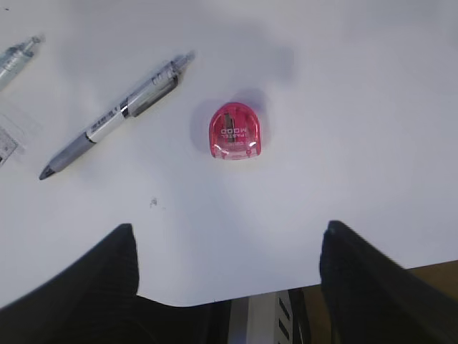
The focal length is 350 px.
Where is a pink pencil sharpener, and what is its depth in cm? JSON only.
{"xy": [234, 132], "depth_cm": 24.3}
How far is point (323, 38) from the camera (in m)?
0.242
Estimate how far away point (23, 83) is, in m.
0.267
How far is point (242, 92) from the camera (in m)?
0.254
